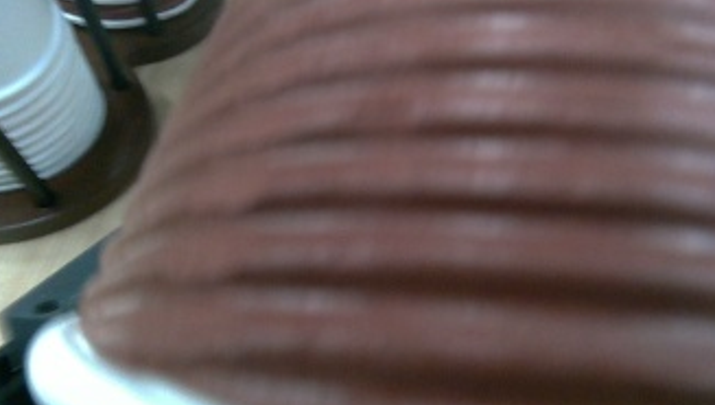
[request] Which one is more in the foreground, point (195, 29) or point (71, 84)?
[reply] point (71, 84)
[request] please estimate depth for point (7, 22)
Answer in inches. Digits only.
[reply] 6.2
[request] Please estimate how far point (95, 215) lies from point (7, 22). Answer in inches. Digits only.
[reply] 3.1
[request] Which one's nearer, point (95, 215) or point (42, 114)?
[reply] point (42, 114)
